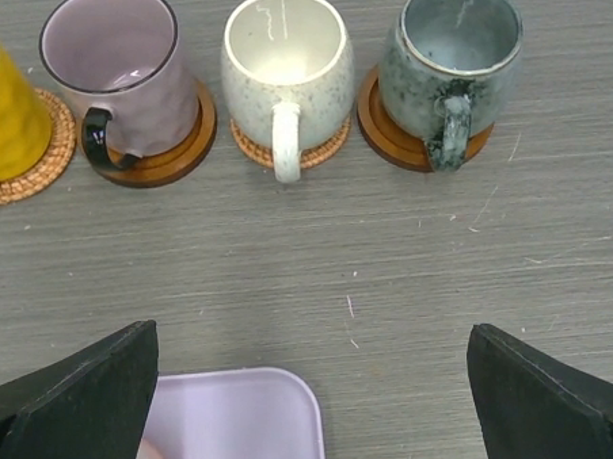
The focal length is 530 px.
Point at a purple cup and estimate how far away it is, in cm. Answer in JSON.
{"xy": [110, 42], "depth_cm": 37.8}
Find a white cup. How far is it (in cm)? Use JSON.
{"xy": [288, 49], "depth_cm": 36.6}
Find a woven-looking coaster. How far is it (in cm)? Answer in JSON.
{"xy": [7, 191], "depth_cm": 40.6}
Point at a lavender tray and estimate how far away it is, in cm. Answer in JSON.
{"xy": [236, 433], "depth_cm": 35.0}
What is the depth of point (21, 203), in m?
0.408
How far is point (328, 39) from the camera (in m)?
0.353
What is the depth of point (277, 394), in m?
0.357
